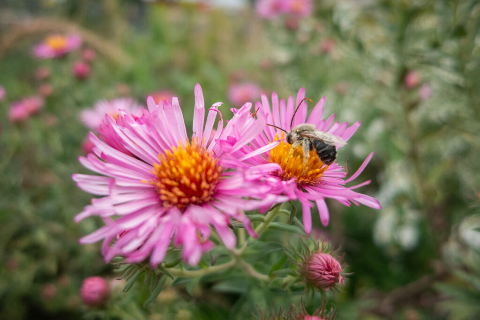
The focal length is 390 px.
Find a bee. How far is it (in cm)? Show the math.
Position in the image: (312, 141)
Edges: (267, 124), (335, 153)
Apparent span = √((335 - 267)² + (153 - 124)²) = 74 px
Real span ≈ 1.5 cm
Depth = focal length × real span / apparent span = 390 × 1.5 / 74 = 7.9 cm
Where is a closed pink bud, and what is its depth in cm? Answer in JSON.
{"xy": [322, 271], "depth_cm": 7.5}
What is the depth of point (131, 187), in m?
0.076
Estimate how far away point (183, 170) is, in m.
0.079
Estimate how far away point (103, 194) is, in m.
0.071
